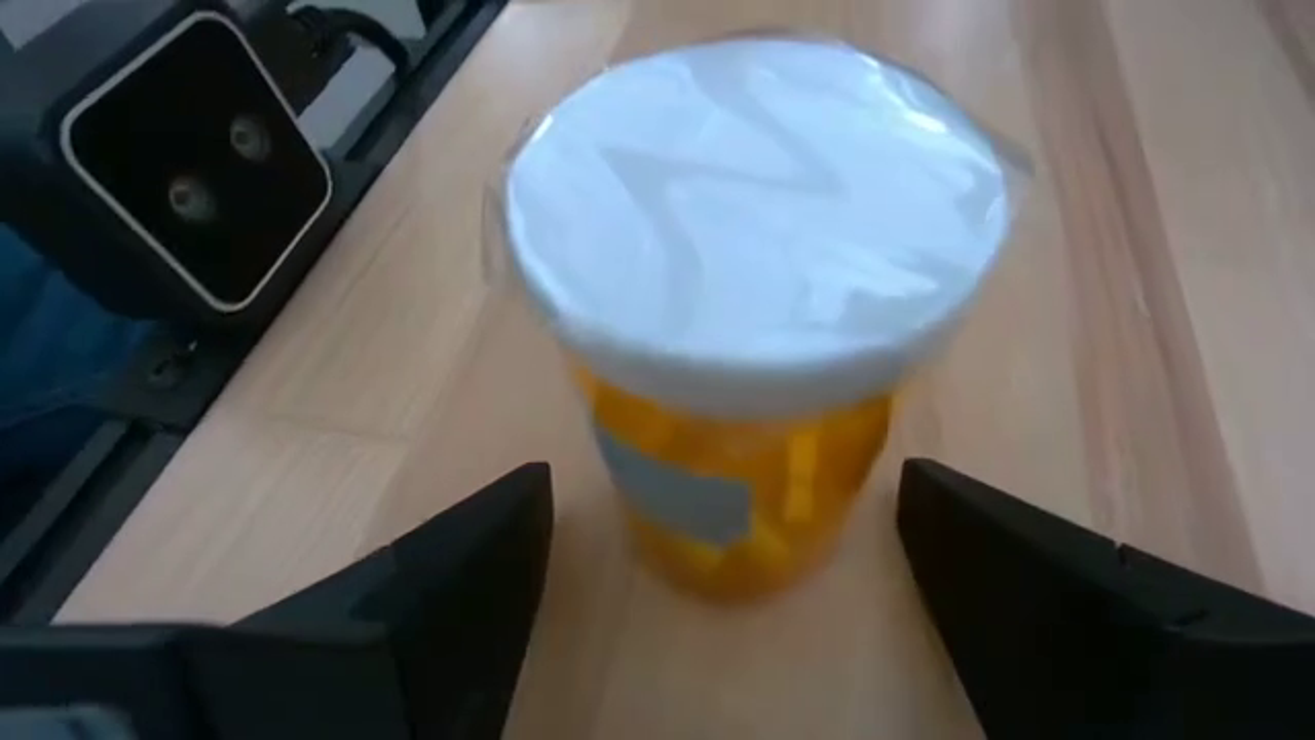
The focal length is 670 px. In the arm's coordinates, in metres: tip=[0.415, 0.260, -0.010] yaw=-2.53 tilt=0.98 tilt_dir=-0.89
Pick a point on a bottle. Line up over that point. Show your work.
Bottle: pixel (750, 309)
Going straight down, the gripper lands at: (726, 485)
Offset right in the image ~ 0.003 m
Offset up in the image ~ -0.015 m, ignoring height (the point only appears above the landing spot because of the viewpoint)
Image right, in the arm's axes = (cos(yaw), sin(yaw)) = (cos(-2.53), sin(-2.53)) = (-0.819, -0.574)
Image up, in the arm's axes = (-sin(yaw), cos(yaw)) = (0.574, -0.819)
Move = offset right * image right + offset up * image up = 0.003 * (-0.819, -0.574) + (-0.015) * (0.574, -0.819) = (-0.011, 0.011) m
New position = tip + move = (0.415, 0.260) + (-0.011, 0.011) = (0.404, 0.271) m
Length of the move = sqrt((-0.011)**2 + 0.011**2) = 0.016 m
Lined up before moving (within 0.02 m)? 0.016 < 0.02, so yes
